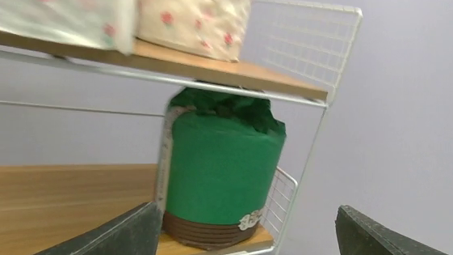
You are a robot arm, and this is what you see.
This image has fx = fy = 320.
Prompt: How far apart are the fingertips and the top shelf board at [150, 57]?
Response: Distance is 108 mm.

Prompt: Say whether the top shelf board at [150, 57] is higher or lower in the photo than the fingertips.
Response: The top shelf board at [150, 57] is higher in the photo.

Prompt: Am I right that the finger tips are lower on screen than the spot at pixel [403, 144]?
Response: Yes.

